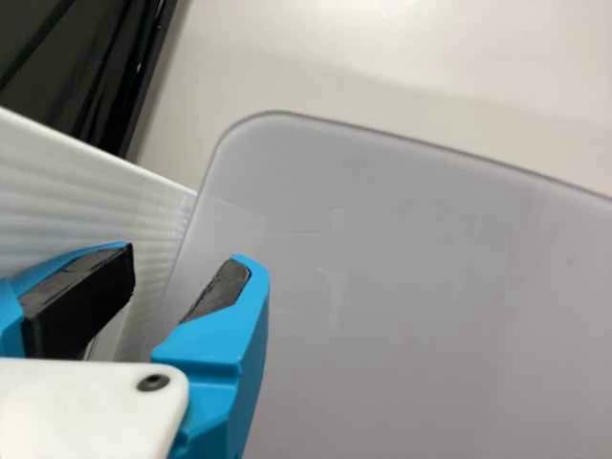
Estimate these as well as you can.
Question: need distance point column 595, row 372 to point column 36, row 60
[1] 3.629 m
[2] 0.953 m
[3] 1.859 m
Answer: [2]

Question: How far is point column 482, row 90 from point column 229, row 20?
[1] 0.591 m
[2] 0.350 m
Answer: [1]

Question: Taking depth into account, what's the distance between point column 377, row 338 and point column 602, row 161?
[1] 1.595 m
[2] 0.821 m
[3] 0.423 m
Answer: [2]

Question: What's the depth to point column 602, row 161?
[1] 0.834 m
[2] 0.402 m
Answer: [1]

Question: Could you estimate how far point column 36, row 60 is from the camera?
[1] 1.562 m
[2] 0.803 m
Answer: [2]

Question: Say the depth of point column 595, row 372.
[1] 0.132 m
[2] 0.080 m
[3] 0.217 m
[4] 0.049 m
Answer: [3]

